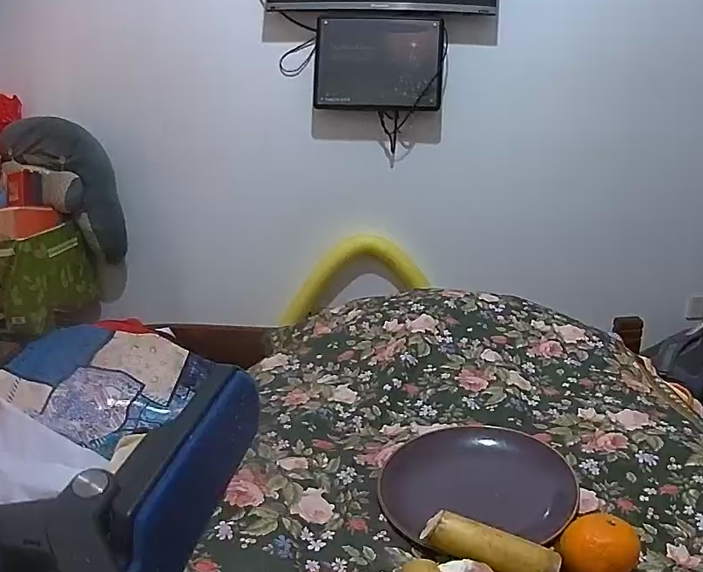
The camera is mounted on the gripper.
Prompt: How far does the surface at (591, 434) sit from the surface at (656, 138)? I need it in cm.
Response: 141.5cm

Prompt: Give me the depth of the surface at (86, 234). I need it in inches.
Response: 67.2in

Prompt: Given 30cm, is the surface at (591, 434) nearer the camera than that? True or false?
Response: False

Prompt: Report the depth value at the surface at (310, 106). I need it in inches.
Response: 65.3in

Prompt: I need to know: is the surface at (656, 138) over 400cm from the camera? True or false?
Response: False

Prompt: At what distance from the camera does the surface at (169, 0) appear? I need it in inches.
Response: 62.6in

